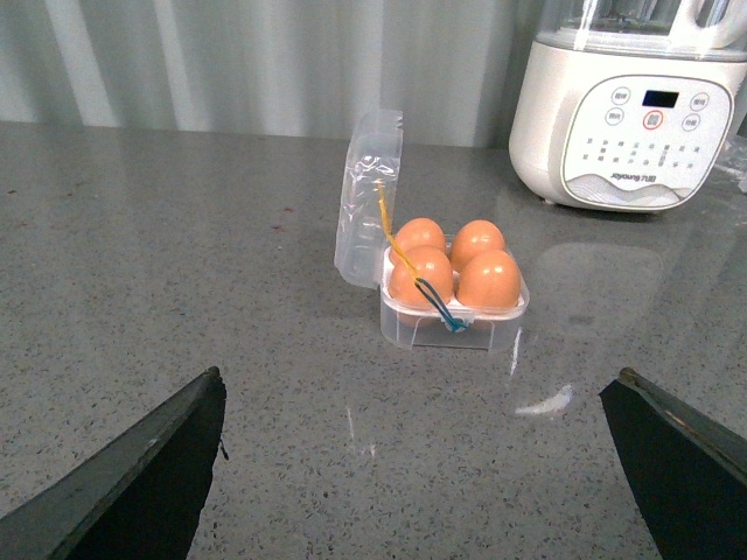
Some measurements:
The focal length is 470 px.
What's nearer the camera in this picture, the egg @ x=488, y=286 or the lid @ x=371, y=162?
the lid
